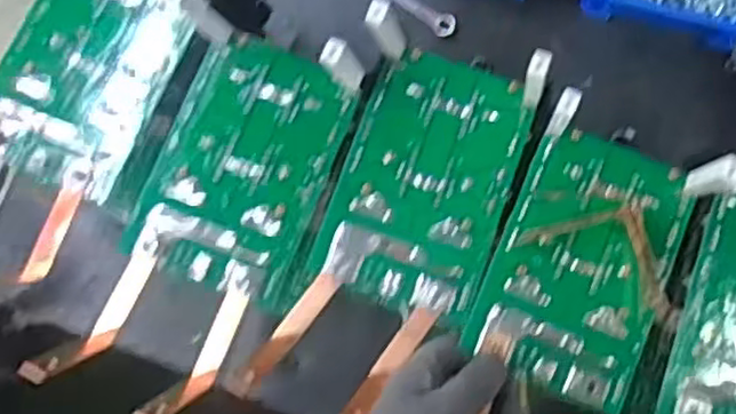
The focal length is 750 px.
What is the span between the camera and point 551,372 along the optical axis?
0.488 metres

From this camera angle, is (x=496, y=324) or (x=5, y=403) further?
(x=5, y=403)

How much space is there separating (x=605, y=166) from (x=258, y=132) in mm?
237

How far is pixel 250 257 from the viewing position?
0.521 m

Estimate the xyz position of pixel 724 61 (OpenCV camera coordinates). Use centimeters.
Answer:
(31.1, -12.6, 60.1)

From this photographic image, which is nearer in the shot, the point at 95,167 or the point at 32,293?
the point at 95,167

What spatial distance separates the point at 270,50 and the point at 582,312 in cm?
27.9

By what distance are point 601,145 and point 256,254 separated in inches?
9.54

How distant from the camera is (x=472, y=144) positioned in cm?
50.5

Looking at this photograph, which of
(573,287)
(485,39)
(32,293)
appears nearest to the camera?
(573,287)

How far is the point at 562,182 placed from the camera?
0.492 m

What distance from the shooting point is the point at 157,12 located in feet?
1.776

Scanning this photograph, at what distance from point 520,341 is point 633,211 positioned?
0.372 ft

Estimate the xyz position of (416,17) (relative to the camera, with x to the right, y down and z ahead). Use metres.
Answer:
(0.044, -0.166, 0.638)

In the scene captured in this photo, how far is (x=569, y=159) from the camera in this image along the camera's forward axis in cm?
49.2

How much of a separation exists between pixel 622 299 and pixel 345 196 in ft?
0.645

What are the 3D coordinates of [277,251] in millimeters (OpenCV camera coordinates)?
(-56, 27, 520)

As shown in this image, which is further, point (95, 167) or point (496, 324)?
point (95, 167)

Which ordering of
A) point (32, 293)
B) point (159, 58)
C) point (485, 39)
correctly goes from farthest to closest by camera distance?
1. point (32, 293)
2. point (485, 39)
3. point (159, 58)

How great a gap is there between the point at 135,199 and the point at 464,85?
236mm

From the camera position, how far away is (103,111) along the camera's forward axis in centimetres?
54.9

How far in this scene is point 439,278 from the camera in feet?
1.651

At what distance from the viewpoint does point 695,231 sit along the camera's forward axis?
475mm
